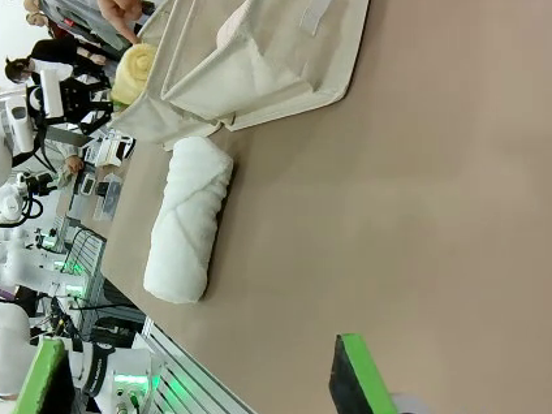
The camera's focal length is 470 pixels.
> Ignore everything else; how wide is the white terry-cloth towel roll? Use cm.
7.9
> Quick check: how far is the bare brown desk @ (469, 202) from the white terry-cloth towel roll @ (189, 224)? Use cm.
36.4
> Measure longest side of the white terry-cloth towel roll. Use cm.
21.6
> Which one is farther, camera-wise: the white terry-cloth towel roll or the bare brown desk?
white terry-cloth towel roll
